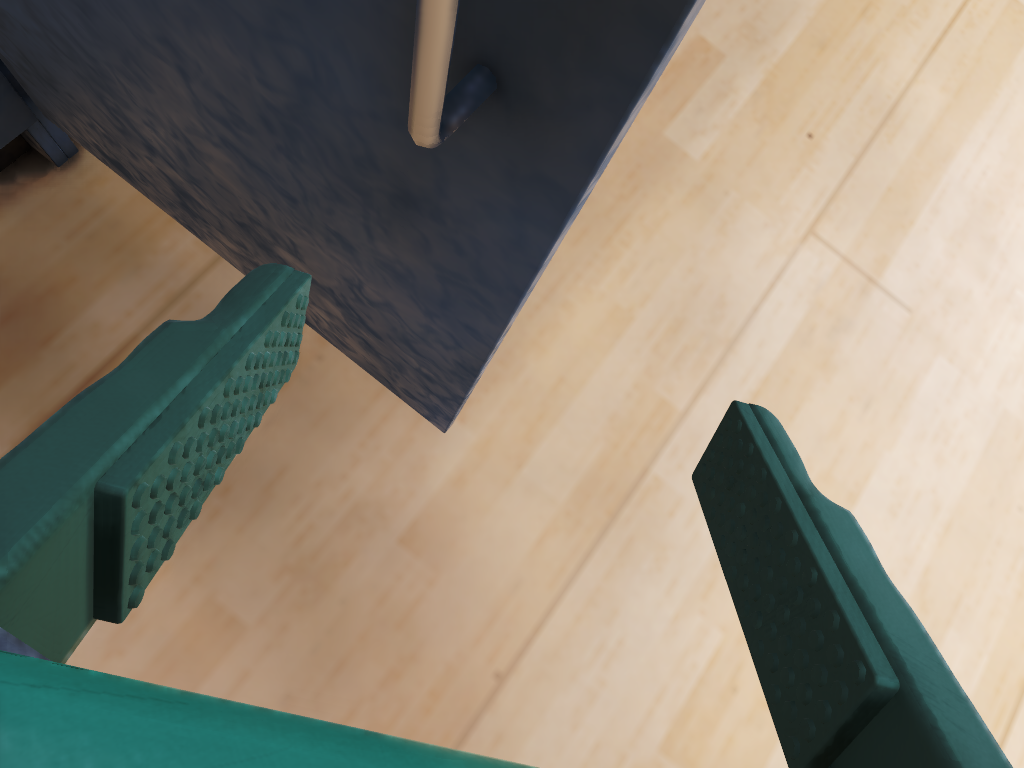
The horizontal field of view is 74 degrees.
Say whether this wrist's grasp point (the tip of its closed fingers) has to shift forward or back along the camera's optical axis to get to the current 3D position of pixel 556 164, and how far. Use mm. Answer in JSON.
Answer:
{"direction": "forward", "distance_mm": 85}

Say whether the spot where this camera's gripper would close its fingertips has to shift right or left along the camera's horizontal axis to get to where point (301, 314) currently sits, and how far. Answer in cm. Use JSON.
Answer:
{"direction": "left", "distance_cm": 4.3}

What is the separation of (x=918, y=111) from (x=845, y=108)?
0.444ft

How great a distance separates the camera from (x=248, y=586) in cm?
73.9

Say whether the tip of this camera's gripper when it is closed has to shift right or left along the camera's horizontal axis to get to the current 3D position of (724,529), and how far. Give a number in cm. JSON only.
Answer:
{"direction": "right", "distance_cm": 4.1}

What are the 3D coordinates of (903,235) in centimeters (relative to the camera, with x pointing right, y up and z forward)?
(59.7, 22.6, 102.7)

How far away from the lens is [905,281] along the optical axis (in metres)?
1.007

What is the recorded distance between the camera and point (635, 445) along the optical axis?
0.864 m

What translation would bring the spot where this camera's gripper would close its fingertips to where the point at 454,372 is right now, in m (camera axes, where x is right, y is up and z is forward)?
(-0.044, 0.007, 0.364)

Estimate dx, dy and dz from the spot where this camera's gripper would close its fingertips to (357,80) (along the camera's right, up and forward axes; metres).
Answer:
(-0.062, 0.119, 0.122)

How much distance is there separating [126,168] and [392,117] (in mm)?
523

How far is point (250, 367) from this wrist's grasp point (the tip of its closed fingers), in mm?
58

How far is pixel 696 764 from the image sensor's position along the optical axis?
2.576 ft

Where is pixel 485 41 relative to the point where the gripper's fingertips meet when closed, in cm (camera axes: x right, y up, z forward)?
(-0.9, 10.3, 5.9)

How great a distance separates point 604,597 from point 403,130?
2.175ft

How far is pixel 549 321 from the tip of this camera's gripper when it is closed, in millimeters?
742

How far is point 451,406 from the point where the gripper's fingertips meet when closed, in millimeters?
459

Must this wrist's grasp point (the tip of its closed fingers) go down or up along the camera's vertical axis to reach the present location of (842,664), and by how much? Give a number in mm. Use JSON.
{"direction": "down", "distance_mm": 39}

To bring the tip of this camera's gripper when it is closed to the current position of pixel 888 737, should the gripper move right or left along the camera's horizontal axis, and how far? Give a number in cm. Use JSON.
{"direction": "right", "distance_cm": 4.6}

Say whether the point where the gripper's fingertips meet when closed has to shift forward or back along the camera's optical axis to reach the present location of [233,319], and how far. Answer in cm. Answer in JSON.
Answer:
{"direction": "back", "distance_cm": 3.8}
